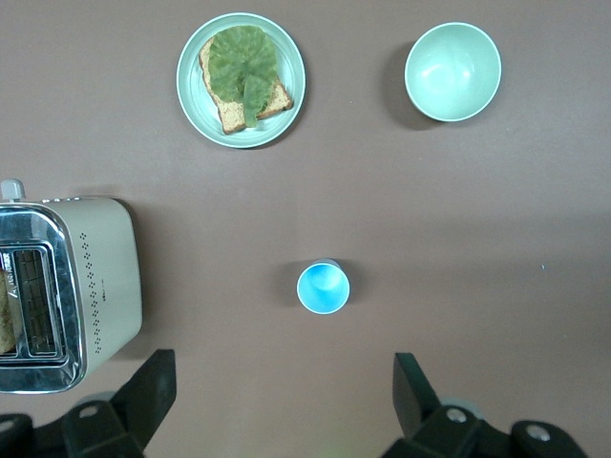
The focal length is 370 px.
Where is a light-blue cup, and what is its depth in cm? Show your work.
Pixel: (323, 285)
Edge pixels: (302, 302), (344, 273)
Size in pixels = sqrt((344 - 302)^2 + (302 - 273)^2) = 51 px
Actual size: about 8.3 cm
Distance = focal length * actual size / size in pixels = 370 * 8.3 / 51 = 60.2 cm
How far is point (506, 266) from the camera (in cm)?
61.0
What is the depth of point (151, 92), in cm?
59.2
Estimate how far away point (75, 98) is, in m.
0.598
